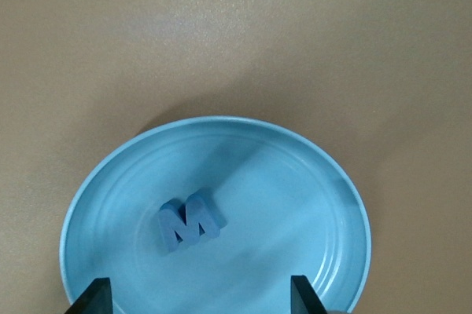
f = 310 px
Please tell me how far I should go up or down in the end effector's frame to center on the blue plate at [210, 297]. down 42mm
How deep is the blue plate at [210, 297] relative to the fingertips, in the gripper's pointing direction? approximately 57mm
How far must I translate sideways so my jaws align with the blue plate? right 3mm
